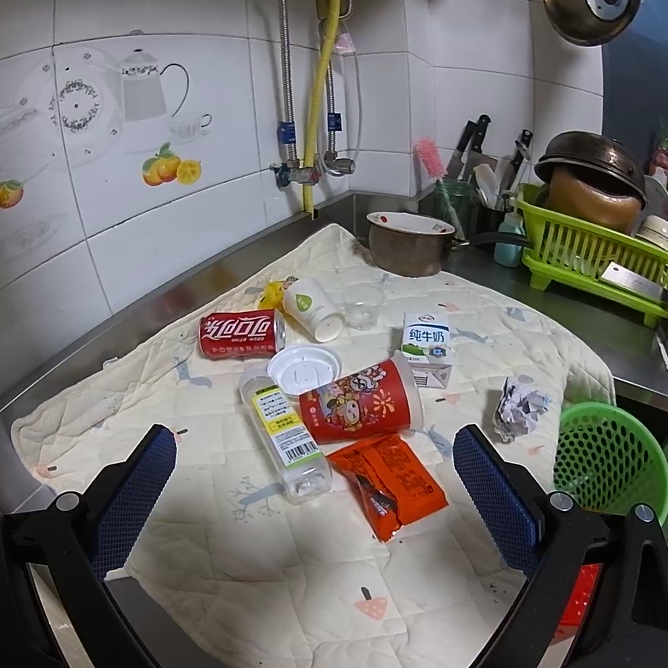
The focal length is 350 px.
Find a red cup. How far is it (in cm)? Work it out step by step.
Pixel: (359, 402)
Edge pixels: (348, 375), (375, 435)
Size in pixels = √((375 − 348)² + (435 − 375)²) = 66 px
Real size ≈ 6.6 cm
Distance = focal length × real size ÷ size in pixels = 350 × 6.6 ÷ 66 = 35.0 cm
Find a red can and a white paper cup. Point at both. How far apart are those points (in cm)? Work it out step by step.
Red can: pixel (241, 336), depth ≈ 44.2 cm
White paper cup: pixel (314, 309), depth ≈ 48.1 cm
Offset in the image plane ≈ 10.1 cm
Depth offset = 48.1 − 44.2 = 3.9 cm
Straight-line distance = √(offset in the image plane² + depth offset²) = √(10.1² + 3.9²) = 10.8 cm
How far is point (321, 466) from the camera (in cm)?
28.5
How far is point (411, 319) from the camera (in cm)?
46.5
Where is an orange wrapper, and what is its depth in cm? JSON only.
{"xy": [387, 482], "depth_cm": 28.7}
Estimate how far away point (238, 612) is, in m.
0.208
